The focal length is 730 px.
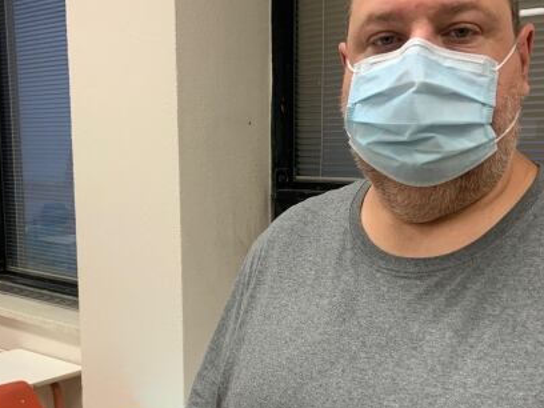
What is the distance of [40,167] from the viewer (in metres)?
3.27

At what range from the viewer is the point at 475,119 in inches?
35.9

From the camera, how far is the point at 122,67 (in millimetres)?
2172

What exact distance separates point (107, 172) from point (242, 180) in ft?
1.39

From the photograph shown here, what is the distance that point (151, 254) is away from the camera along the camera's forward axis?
85.4 inches

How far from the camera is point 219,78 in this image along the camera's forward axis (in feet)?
7.18

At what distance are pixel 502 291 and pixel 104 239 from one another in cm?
168

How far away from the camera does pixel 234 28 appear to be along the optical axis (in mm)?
2237

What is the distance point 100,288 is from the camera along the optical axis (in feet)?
7.68

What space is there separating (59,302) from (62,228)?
1.12ft

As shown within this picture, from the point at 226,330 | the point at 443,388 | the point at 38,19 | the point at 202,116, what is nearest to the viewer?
the point at 443,388

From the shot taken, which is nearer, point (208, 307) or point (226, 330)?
point (226, 330)

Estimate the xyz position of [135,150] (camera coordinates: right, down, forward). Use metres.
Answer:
(-0.41, -0.16, 2.17)

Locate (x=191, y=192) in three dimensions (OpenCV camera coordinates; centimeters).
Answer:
(-24, -3, 210)

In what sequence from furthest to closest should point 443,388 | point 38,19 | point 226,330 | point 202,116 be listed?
point 38,19
point 202,116
point 226,330
point 443,388

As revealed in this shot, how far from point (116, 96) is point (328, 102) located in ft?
2.20

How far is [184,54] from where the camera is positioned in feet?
6.74

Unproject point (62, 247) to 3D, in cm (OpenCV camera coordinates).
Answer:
(-95, 20, 323)

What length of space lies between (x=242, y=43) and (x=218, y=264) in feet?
2.26

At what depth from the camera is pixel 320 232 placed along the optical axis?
3.34 ft

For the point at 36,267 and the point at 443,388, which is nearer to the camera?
the point at 443,388

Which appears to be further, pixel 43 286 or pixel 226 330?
pixel 43 286

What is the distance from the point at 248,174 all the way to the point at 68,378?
1089 mm
